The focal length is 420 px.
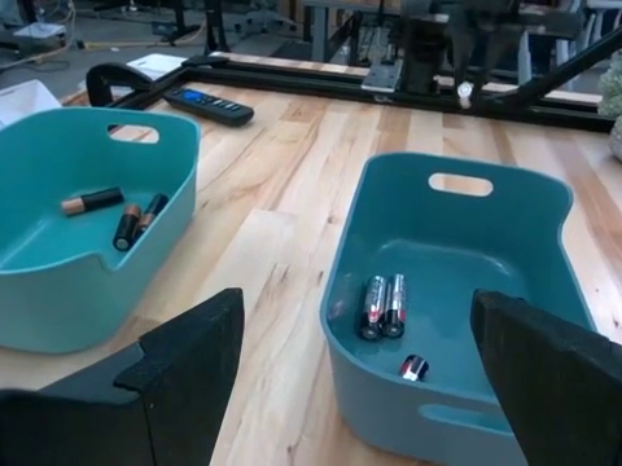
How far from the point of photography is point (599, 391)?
6.3 centimetres

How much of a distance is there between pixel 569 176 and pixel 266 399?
429mm

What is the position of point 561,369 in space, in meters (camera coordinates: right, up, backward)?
(0.044, -0.024, -0.071)

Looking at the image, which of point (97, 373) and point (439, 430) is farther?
point (439, 430)

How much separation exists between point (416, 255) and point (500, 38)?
0.876 feet

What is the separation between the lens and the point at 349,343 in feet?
0.883

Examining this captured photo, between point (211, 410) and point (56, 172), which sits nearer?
point (211, 410)

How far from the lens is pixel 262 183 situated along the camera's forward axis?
434 mm

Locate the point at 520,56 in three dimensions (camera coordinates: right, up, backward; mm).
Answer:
(1042, 880, -2056)

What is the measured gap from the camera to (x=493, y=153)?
513 millimetres

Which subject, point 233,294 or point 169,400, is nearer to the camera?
point 169,400

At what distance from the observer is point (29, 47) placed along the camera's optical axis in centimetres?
368.5

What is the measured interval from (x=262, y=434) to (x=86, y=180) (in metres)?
0.290

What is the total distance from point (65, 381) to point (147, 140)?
0.356 m

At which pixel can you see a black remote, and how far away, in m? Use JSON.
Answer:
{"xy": [207, 106], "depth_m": 0.555}

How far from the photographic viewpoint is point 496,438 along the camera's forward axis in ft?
0.558

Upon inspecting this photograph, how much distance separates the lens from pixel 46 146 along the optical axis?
0.358 meters

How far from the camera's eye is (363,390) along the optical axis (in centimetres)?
17.8
